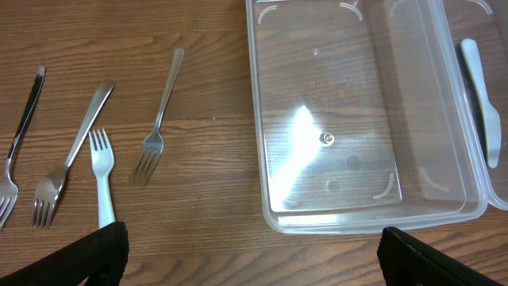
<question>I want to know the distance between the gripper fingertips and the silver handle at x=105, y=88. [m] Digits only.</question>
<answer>0.313</answer>
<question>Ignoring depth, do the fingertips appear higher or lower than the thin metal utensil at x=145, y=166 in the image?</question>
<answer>lower</answer>
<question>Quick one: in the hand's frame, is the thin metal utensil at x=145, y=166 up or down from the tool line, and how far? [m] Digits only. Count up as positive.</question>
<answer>-0.085</answer>
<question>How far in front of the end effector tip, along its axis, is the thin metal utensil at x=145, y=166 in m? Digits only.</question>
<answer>0.189</answer>
